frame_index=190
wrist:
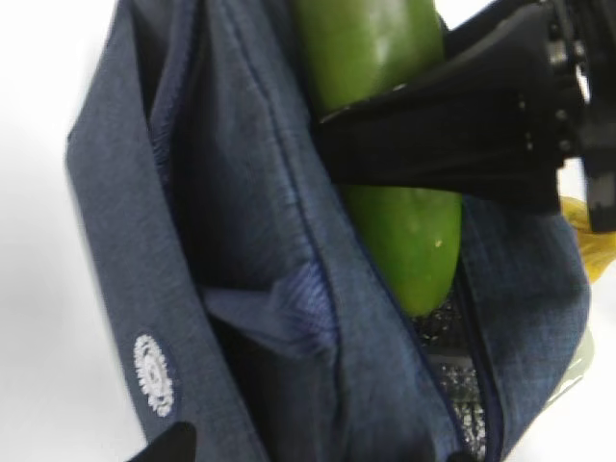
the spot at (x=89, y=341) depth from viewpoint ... 27cm.
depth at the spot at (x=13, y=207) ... 28cm.
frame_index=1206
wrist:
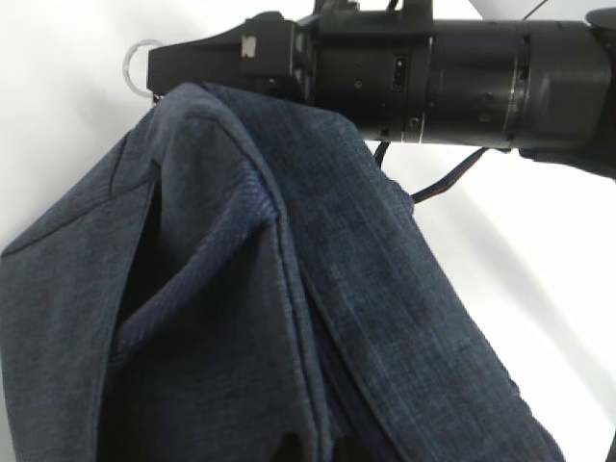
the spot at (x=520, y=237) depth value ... 46cm.
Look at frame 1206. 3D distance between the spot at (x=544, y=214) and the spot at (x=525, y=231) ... 4cm.
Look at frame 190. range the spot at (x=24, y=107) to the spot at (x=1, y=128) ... 2cm.
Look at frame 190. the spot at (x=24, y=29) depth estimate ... 30cm.
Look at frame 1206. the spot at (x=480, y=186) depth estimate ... 45cm.
